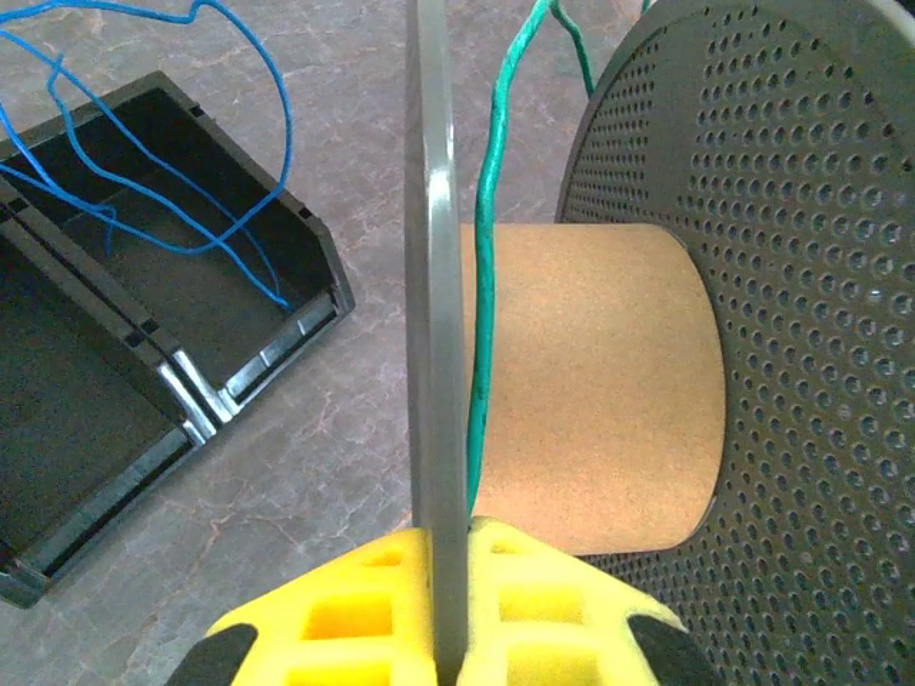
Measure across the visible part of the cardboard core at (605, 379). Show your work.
True size ≈ 7.4 cm
Edge pixels: (593, 552), (617, 224)
Size in pixels = √((617 - 593)² + (552 - 224)²) = 329 px
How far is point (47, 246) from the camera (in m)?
0.28
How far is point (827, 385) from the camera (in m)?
0.09
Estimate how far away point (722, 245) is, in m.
0.11
